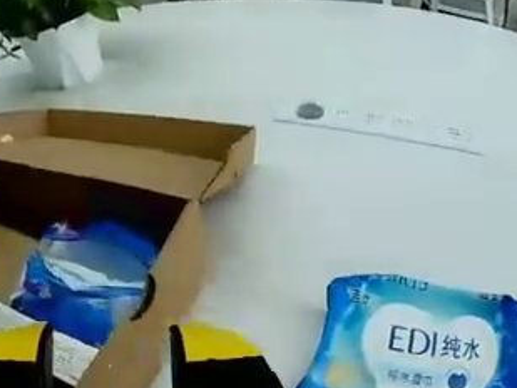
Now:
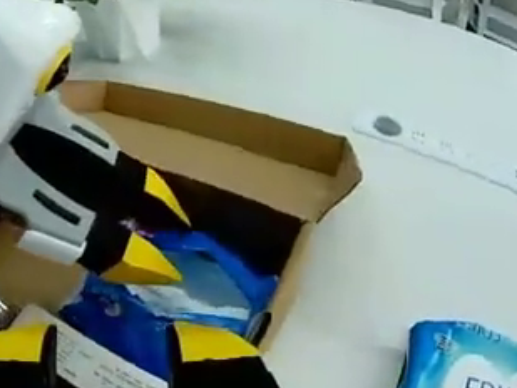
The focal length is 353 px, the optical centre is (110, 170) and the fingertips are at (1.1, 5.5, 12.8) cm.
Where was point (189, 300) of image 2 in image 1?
[107, 279]
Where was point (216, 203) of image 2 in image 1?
[120, 196]
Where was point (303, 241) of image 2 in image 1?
[187, 217]
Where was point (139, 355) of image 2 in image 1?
[70, 327]
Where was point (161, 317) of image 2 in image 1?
[79, 292]
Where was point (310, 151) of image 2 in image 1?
[206, 142]
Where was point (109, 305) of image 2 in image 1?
[41, 289]
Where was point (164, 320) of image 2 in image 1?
[84, 295]
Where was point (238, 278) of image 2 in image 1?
[143, 257]
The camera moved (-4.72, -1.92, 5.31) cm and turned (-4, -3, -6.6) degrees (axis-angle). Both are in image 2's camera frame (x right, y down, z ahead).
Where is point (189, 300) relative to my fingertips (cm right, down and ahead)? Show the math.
In image 1: (107, 279)
Lens distortion: too large to triangulate
Depth by eye ≈ 19.6 cm
Right of the camera ≈ 4.7 cm
Down from the camera ≈ 7.7 cm
From the fingertips = (right, down, depth) - fingertips = (4.7, 7.7, 19.6) - (1.1, 5.5, 12.8) = (3.6, 2.2, 6.8) cm
Between the fingers? no
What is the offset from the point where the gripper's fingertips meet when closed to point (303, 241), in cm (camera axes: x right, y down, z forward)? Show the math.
In image 1: (187, 217)
Lens distortion: too large to triangulate
Depth by eye ≈ 16.4 cm
Right of the camera ≈ 10.2 cm
Down from the camera ≈ 3.7 cm
From the fingertips = (right, down, depth) - fingertips = (10.2, 3.7, 16.4) - (1.1, 5.5, 12.8) = (9.1, -1.8, 3.6) cm
Between the fingers? no
